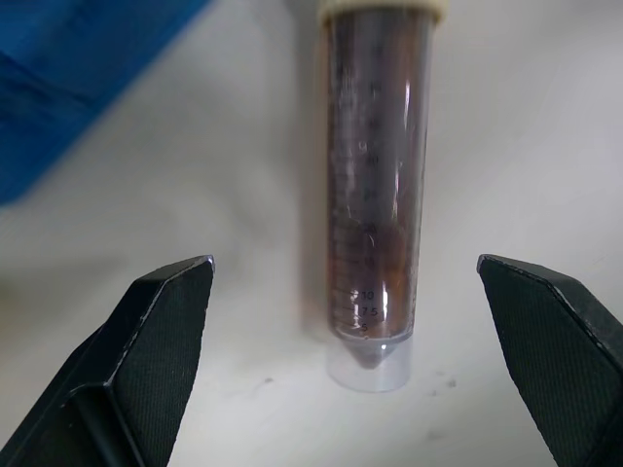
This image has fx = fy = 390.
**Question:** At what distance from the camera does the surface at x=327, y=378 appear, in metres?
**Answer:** ~0.149 metres.

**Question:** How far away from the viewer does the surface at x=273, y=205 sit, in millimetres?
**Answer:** ~135 millimetres.

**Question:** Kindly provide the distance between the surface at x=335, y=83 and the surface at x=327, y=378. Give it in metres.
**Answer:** ~0.106 metres.

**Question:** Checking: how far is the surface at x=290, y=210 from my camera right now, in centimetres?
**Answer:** ~13.6 centimetres.

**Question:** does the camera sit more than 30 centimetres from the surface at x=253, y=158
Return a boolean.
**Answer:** False

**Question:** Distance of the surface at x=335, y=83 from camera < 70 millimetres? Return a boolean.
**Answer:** False

